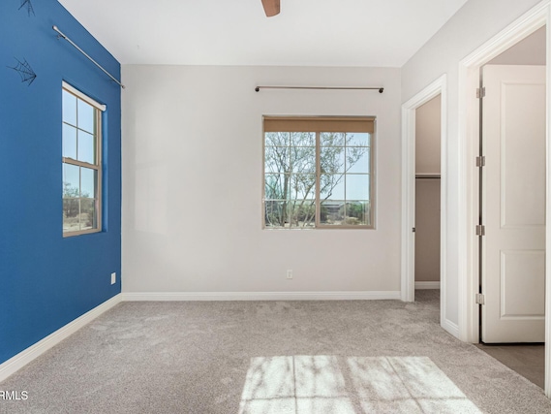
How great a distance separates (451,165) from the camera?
2.92m

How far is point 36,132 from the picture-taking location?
2.41 metres

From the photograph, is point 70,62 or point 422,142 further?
point 422,142

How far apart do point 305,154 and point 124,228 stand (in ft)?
7.68

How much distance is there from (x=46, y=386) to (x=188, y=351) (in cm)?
90

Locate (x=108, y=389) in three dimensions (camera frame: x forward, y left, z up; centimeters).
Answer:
(199, 101, -111)

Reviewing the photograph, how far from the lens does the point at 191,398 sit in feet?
6.23

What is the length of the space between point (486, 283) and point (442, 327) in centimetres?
64

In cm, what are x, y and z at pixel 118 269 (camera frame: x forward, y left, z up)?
(380, 182, -72)

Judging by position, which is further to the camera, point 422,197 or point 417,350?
point 422,197

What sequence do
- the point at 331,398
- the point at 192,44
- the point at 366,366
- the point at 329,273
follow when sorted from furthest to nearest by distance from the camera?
the point at 329,273, the point at 192,44, the point at 366,366, the point at 331,398

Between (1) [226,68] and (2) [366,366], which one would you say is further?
(1) [226,68]

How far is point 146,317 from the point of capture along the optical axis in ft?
10.8

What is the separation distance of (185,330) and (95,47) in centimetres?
289

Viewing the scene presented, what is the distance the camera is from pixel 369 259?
13.2 ft

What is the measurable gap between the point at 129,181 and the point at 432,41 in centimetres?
358

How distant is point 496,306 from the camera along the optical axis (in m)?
2.71

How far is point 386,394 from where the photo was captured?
1.97 metres

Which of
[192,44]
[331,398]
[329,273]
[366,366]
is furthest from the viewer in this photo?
[329,273]

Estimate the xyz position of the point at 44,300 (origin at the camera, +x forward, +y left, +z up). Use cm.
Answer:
(249, 177, -71)

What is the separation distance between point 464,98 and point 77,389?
347 cm

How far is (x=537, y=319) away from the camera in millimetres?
2710

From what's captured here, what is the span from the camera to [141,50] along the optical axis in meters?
3.53
